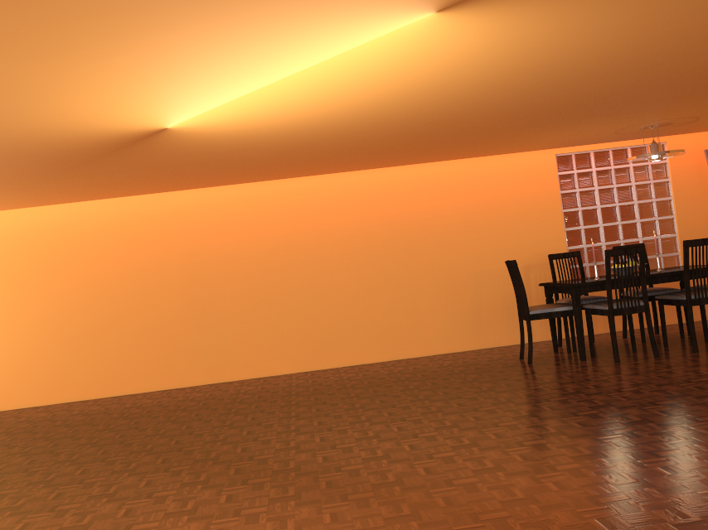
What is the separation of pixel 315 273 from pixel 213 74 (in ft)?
12.9

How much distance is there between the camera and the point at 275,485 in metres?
3.17

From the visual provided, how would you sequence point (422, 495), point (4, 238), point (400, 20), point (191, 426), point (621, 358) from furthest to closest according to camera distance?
point (4, 238), point (621, 358), point (191, 426), point (422, 495), point (400, 20)

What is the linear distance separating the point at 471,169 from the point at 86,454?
4.19 m

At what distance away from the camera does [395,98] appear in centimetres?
369

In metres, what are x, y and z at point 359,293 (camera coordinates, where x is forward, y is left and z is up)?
(6.74, -0.05, -0.26)

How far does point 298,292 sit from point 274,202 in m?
0.85

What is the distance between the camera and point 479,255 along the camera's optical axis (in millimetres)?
6827

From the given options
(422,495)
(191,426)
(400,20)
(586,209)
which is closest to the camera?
(400,20)

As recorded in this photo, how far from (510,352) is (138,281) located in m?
3.35

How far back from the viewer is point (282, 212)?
21.9 ft

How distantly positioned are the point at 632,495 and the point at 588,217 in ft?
15.5

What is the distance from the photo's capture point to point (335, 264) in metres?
6.72

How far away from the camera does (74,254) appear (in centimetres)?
654

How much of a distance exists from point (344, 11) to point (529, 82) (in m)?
1.65

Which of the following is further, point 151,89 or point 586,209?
point 586,209

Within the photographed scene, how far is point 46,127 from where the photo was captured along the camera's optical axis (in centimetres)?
341

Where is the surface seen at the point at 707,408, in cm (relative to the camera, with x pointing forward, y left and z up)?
(363, -173, -70)

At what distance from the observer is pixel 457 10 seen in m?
2.47

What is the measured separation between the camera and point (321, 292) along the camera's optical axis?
6708mm

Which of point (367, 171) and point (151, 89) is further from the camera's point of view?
point (367, 171)

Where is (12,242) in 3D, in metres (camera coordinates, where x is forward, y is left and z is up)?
(6.50, 3.04, 0.20)
